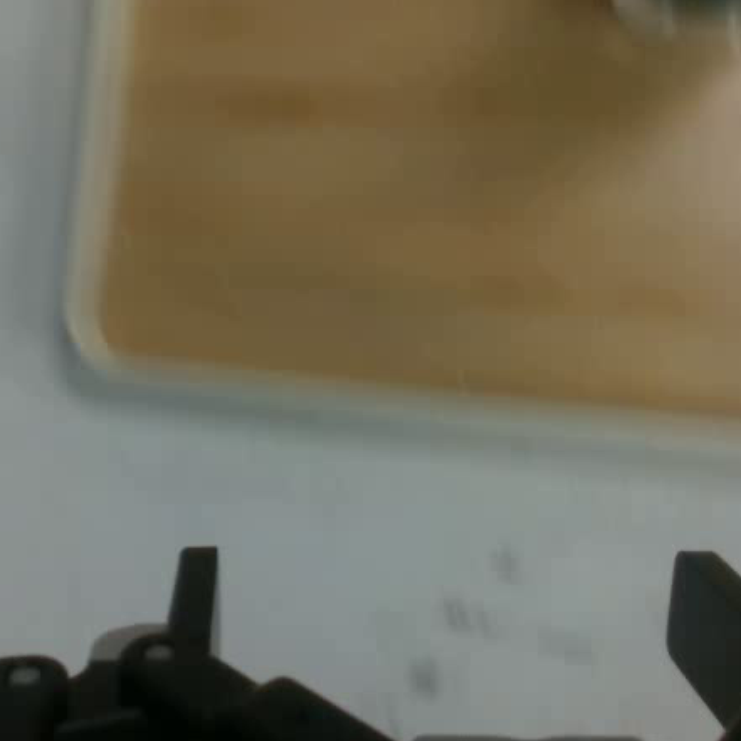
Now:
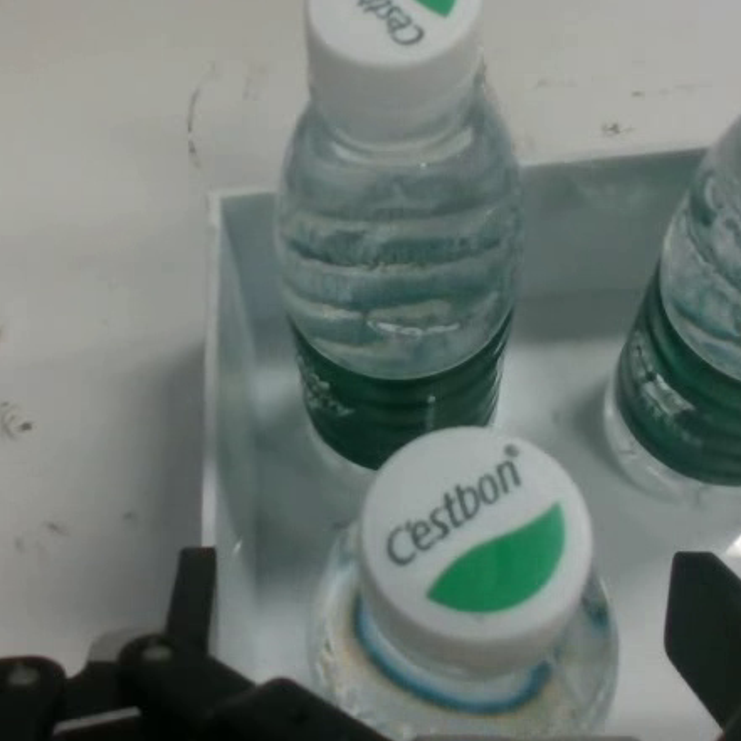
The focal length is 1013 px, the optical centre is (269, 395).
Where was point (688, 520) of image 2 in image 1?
out of view
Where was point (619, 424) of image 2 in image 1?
out of view
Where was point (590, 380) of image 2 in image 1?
out of view
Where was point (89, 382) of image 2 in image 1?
out of view
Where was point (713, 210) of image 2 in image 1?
out of view
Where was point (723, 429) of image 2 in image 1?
out of view
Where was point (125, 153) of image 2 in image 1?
out of view
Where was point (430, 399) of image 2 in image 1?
out of view
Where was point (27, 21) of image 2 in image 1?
out of view
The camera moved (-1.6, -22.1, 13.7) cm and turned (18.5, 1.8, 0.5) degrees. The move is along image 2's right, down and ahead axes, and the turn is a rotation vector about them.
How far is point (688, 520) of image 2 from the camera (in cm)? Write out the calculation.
In image 1: out of view, so can't triangulate
Depth by eye ≈ 31.1 cm
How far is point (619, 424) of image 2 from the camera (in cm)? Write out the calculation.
In image 1: out of view, so can't triangulate
Depth by eye ≈ 30.5 cm
